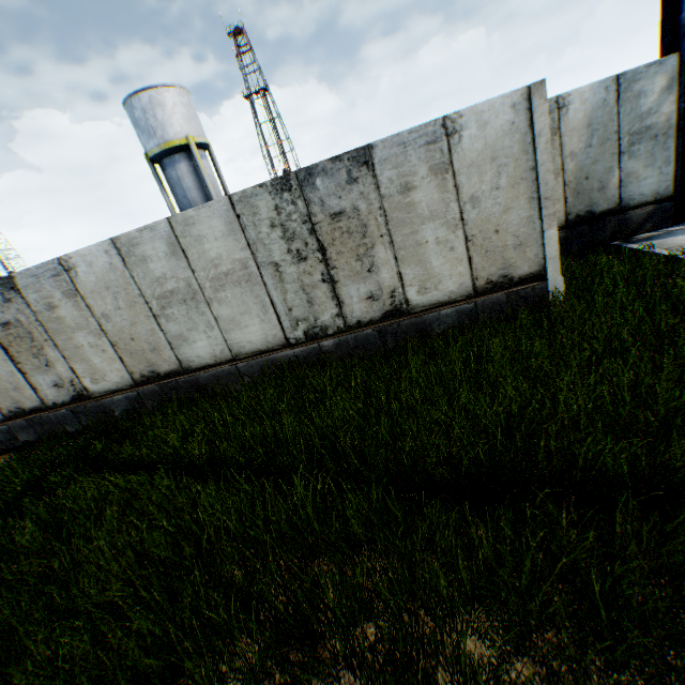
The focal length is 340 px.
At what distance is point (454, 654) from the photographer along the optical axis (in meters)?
2.22

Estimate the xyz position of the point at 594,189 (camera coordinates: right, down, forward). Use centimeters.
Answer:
(612, -371, 832)

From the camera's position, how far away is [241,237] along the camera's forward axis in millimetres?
6141

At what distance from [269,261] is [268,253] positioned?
0.50ft

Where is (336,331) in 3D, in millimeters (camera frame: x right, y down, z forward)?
(-115, -220, 6719)

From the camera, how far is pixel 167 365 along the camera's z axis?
7.32 meters

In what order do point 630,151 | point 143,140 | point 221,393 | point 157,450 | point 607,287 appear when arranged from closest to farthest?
point 157,450 < point 607,287 < point 221,393 < point 630,151 < point 143,140

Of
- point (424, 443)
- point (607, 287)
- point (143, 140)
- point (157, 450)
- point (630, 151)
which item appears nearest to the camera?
point (424, 443)

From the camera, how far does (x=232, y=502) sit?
4.11 meters

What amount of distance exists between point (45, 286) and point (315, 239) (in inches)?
217

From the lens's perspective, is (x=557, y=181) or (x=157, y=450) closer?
(x=157, y=450)

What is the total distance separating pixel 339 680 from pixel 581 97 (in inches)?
427

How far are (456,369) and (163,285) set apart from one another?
558 cm

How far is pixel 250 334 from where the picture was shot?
22.6ft

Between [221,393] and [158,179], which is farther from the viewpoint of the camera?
[158,179]

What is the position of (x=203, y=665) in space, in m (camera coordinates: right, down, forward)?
(-1.04, 2.42, 2.57)

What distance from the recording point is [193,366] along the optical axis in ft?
23.9

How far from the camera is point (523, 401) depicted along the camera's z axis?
405 centimetres

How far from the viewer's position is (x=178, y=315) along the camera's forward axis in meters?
6.84

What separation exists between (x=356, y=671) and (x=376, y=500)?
1.27m

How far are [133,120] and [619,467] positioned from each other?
28240 mm

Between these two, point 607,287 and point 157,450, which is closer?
point 157,450

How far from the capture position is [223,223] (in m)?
6.07
